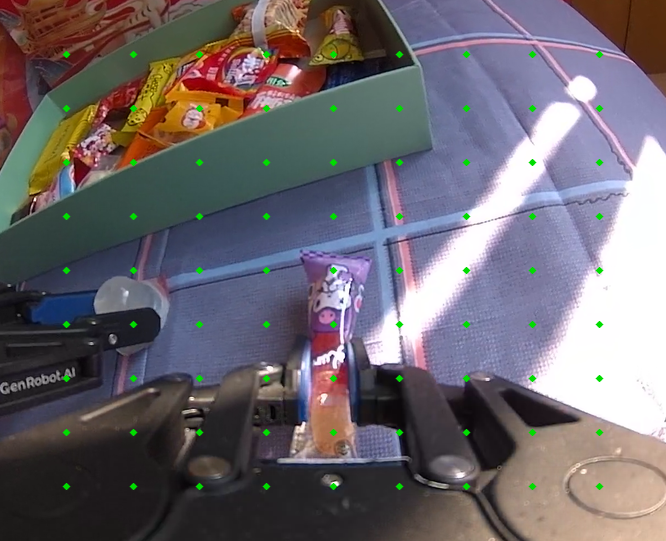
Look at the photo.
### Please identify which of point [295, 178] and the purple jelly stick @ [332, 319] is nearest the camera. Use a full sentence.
The nearer to the camera, of point [295, 178] and the purple jelly stick @ [332, 319], is the purple jelly stick @ [332, 319].

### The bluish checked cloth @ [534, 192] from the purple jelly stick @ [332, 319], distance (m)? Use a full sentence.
In the real scene, the bluish checked cloth @ [534, 192] and the purple jelly stick @ [332, 319] are separated by 0.131m, point to point.

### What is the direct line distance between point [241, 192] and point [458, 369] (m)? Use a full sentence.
A straight line from point [241, 192] to point [458, 369] would be 0.160m long.

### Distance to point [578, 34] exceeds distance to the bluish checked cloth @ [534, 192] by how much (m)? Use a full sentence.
Taking the bluish checked cloth @ [534, 192] as the reference, point [578, 34] is farther away by 0.097m.

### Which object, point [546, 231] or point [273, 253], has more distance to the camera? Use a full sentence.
Ranking point [546, 231] and point [273, 253] by depth, the farther comes out as point [273, 253].

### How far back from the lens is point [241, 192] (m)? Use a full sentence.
Point [241, 192] sits 0.241m from the camera.

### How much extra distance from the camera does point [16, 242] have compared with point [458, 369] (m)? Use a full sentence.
Seen from the camera, point [16, 242] lies further off than point [458, 369] by about 0.080m.

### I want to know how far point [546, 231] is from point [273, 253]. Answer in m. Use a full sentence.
Measured point to point, point [546, 231] and point [273, 253] are 0.144m apart.

